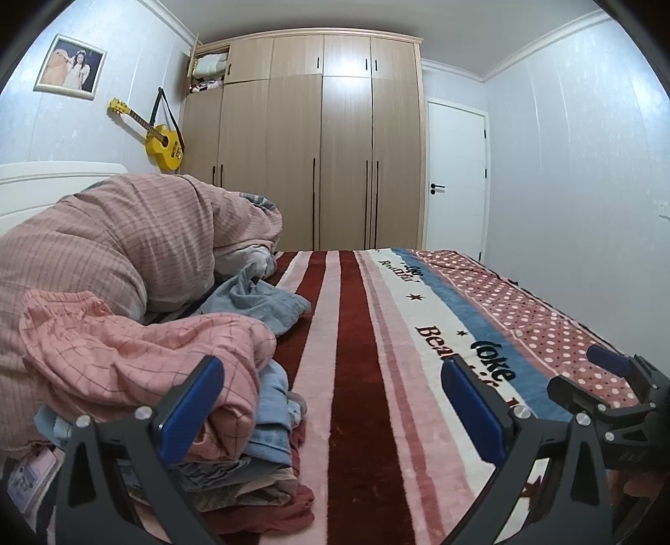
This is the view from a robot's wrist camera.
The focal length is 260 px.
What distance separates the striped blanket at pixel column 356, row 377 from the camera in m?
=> 0.38 metres.
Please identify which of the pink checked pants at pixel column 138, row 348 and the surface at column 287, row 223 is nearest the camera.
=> The pink checked pants at pixel column 138, row 348.
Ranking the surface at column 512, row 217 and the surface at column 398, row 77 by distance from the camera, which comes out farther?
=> The surface at column 512, row 217.
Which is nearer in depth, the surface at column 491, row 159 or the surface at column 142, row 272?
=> The surface at column 142, row 272.
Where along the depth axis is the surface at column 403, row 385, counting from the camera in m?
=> 0.35 metres.
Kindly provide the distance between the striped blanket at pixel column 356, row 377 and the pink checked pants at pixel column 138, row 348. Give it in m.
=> 0.31 metres.
